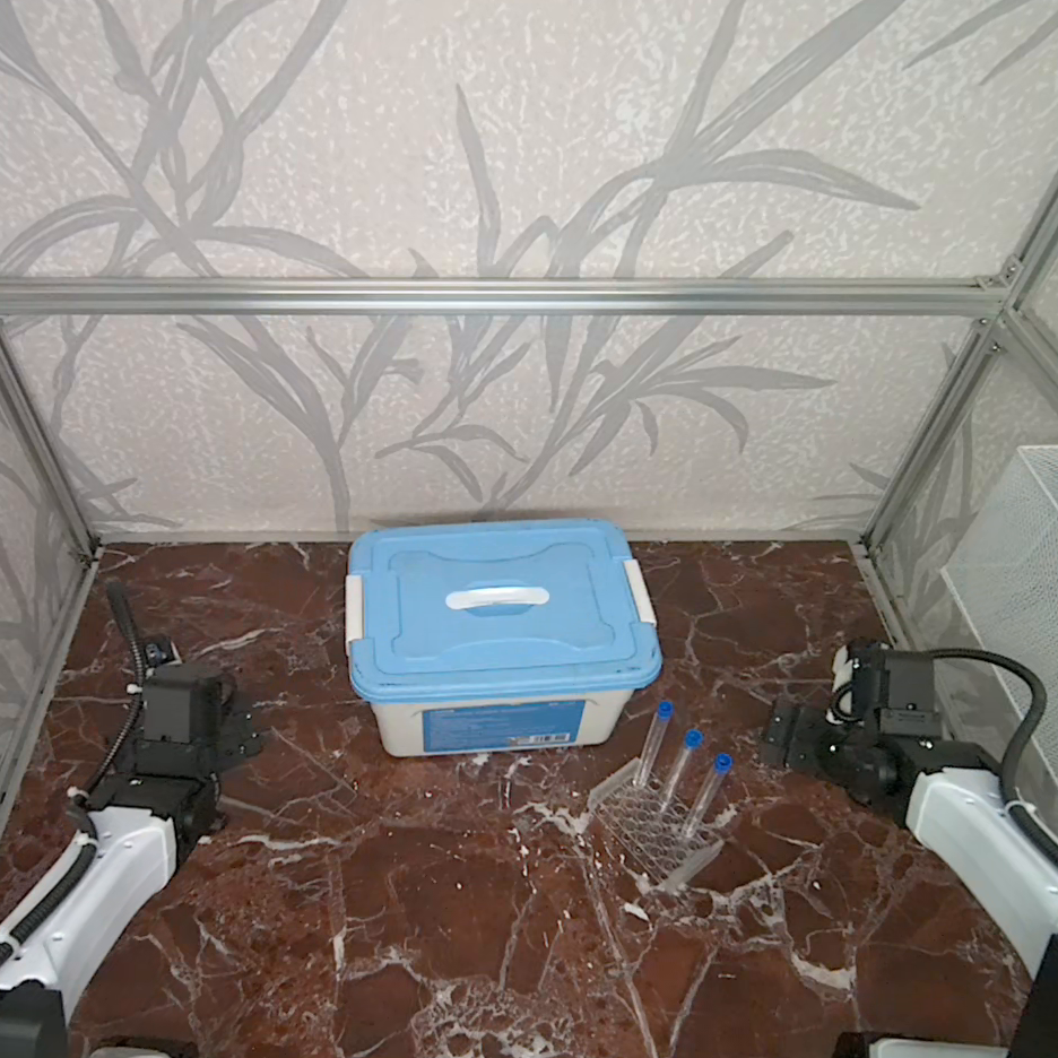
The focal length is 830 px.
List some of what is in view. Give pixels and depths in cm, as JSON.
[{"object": "clear acrylic test tube rack", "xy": [664, 846], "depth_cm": 90.7}]
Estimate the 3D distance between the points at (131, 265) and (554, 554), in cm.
59.0
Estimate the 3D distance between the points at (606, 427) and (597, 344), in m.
0.134
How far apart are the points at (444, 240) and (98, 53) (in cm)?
37.8
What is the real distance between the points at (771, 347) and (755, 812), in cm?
57.3
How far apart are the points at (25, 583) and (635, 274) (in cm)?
88.1
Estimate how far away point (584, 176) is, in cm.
89.0
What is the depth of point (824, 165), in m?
0.877
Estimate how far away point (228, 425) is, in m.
1.127
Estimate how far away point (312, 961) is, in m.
0.853
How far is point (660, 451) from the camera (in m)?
1.174
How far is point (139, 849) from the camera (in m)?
0.572
